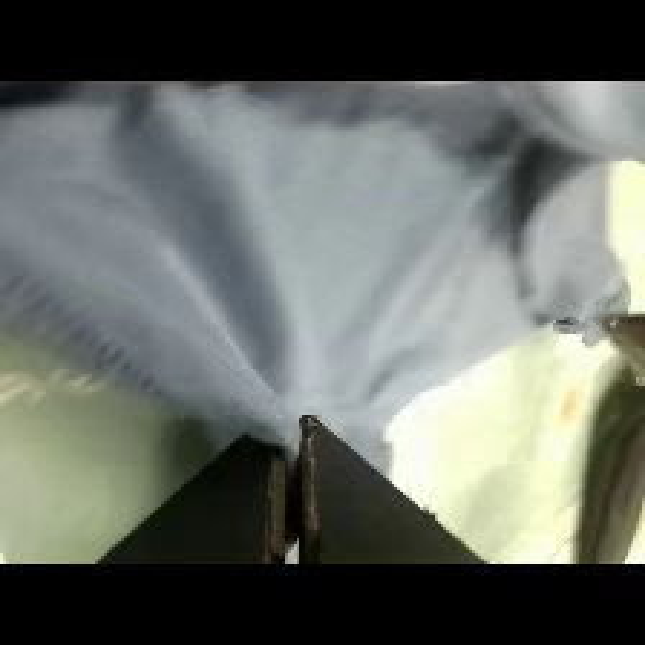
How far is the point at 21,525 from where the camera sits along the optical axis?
20.9cm

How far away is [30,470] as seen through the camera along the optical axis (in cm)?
20.8

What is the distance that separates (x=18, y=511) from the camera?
0.681ft

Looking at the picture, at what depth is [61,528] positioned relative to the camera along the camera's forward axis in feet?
0.723
